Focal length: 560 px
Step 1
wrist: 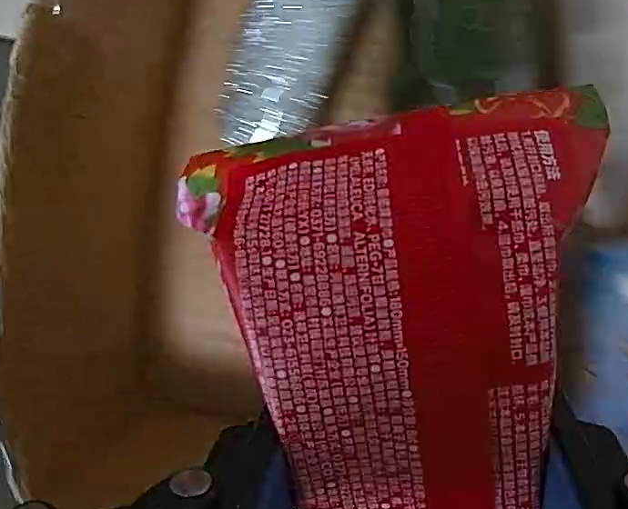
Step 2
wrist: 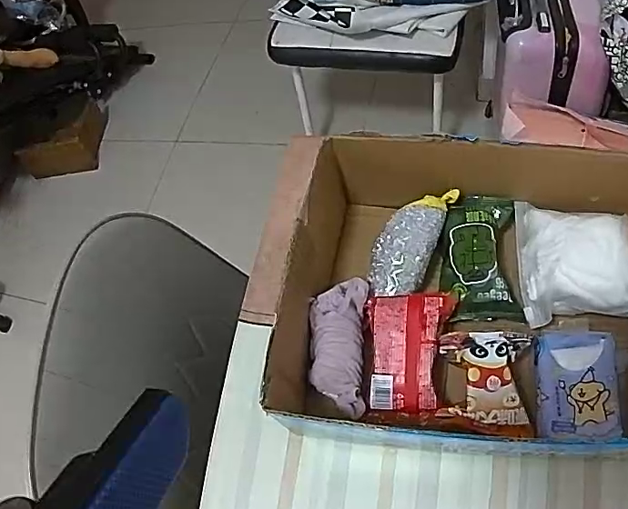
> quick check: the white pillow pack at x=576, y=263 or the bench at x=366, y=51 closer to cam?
The white pillow pack, by the look of it.
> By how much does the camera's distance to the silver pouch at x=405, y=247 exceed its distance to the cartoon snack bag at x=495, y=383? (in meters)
by 0.074 m
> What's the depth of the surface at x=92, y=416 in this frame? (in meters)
Its depth is about 0.431 m.
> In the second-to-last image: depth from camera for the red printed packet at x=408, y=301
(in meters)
Maybe 0.088 m.
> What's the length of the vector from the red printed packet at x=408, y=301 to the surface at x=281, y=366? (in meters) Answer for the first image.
roughly 0.024 m
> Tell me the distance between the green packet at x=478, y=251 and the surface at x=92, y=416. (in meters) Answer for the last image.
About 0.364 m.
